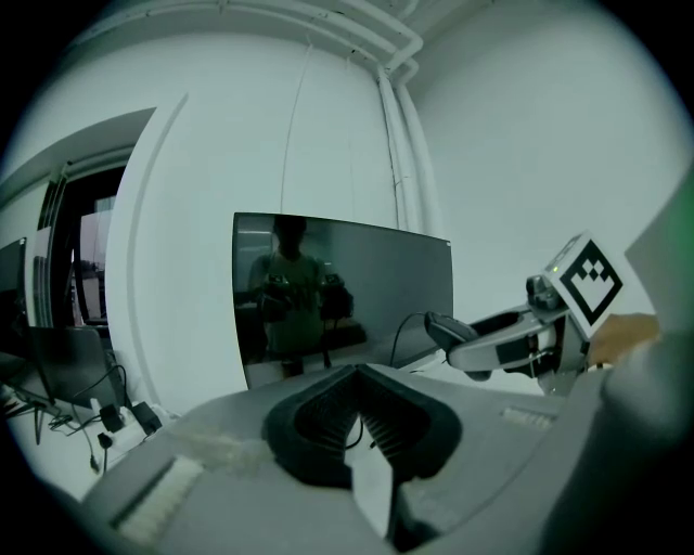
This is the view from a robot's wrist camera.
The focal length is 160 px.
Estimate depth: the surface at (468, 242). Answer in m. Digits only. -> 0.77
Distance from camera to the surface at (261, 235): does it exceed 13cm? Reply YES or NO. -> YES.
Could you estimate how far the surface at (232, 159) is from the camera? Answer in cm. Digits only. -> 38
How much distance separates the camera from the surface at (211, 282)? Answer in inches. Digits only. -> 15
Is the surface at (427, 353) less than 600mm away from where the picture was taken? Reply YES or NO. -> YES.
